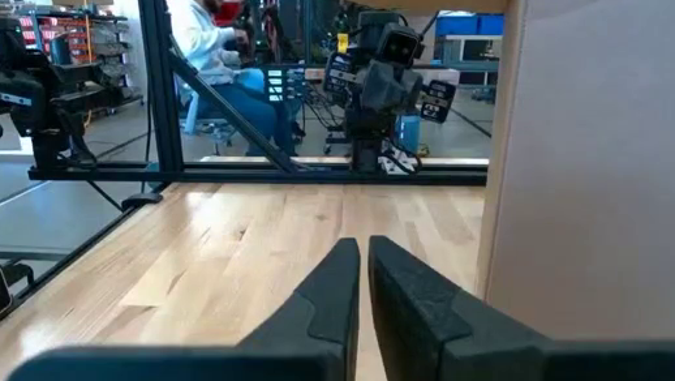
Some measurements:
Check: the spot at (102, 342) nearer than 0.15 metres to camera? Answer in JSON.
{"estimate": false}
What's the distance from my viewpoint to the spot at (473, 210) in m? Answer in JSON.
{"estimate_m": 0.662}
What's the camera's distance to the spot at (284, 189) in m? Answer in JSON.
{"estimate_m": 0.745}
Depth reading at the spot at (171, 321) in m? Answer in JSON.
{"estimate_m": 0.385}
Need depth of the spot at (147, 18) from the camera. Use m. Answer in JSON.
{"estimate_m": 0.687}
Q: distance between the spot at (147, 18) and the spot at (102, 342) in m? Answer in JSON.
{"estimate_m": 0.541}
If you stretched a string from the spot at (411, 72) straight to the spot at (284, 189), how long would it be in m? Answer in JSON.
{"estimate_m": 0.301}
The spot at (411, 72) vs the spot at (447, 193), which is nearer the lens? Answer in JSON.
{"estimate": "spot at (411, 72)"}
